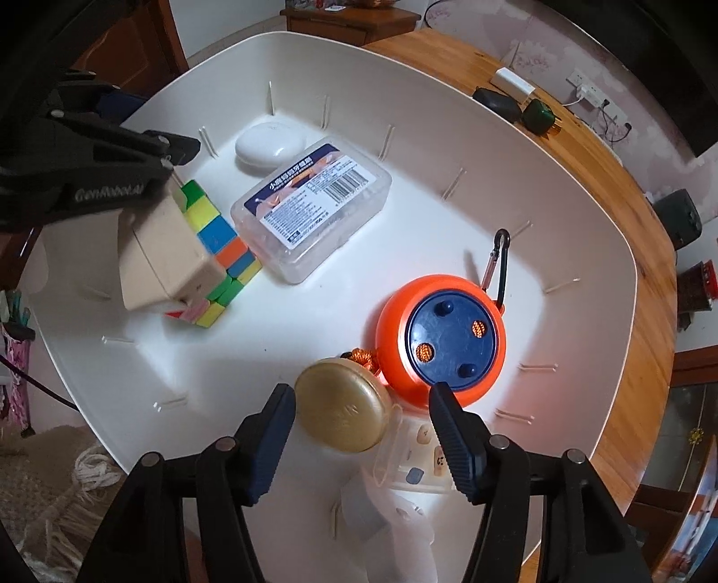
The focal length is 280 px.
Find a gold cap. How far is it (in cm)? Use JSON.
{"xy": [342, 403], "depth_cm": 12.0}
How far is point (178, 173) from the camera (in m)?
0.155
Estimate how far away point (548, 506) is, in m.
0.055
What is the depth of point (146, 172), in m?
0.067
